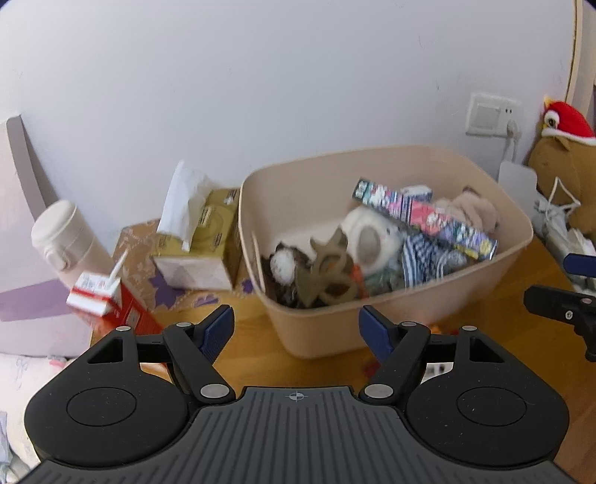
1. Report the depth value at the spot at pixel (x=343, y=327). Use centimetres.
About 18.6 centimetres.
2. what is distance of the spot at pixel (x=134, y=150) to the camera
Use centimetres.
About 32.9 centimetres.
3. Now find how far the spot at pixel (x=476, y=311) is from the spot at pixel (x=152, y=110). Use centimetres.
About 46.5 centimetres.
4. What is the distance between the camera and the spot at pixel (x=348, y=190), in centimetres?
About 32.6 centimetres.
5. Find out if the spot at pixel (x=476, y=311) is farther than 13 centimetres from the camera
Yes.
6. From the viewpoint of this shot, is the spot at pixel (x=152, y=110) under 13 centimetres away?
No.
